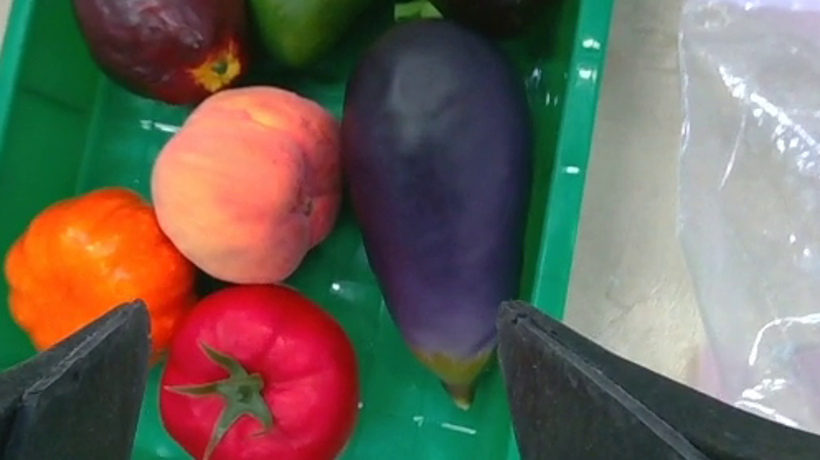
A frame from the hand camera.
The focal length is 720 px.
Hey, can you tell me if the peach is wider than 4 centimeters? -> Yes.
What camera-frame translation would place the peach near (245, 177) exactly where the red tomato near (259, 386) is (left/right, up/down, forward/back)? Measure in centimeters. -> Right 0.5 centimeters, then down 7.7 centimeters, then forward 0.3 centimeters.
